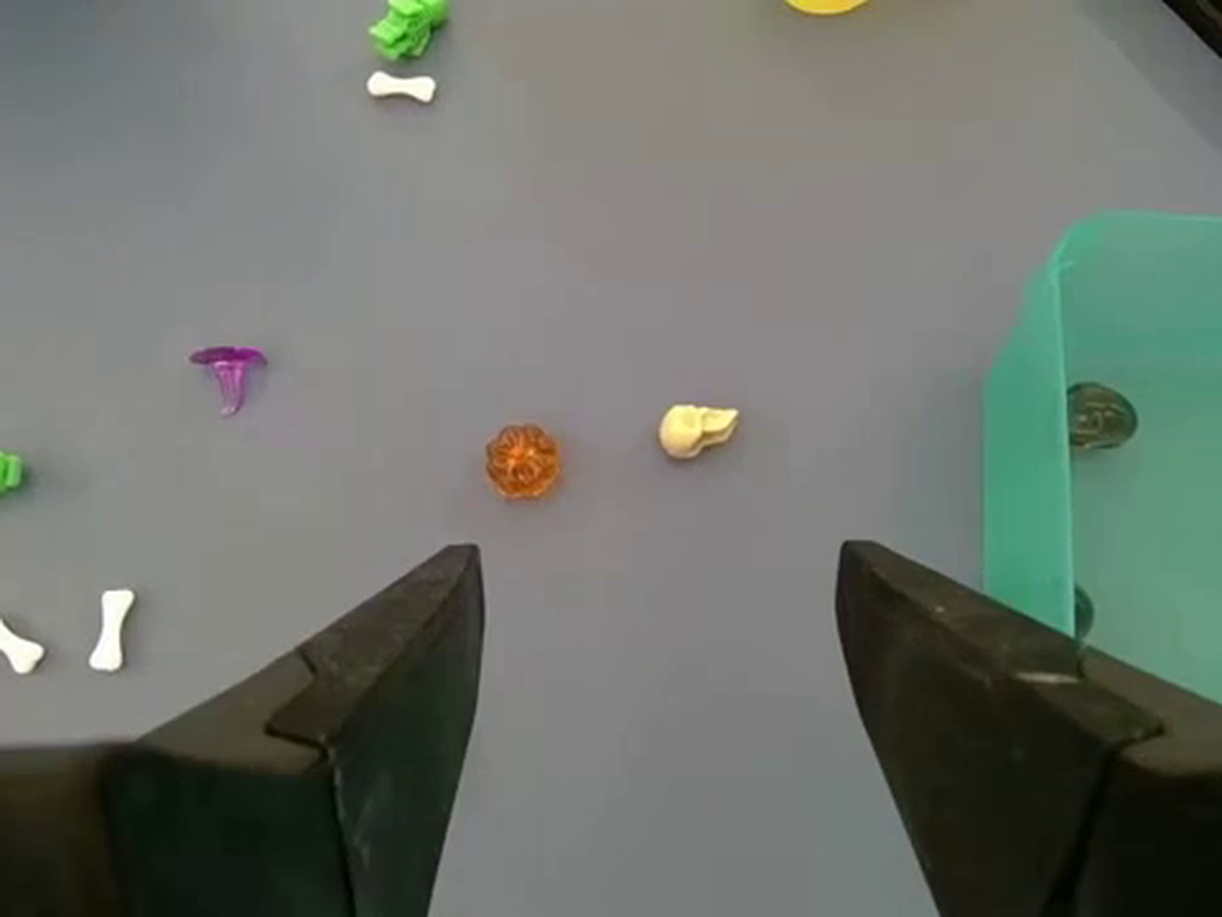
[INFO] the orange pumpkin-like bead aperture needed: 2.3 centimetres
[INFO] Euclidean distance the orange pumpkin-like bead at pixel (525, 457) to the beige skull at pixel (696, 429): 5.3 centimetres
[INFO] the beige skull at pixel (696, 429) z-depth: 25.3 centimetres
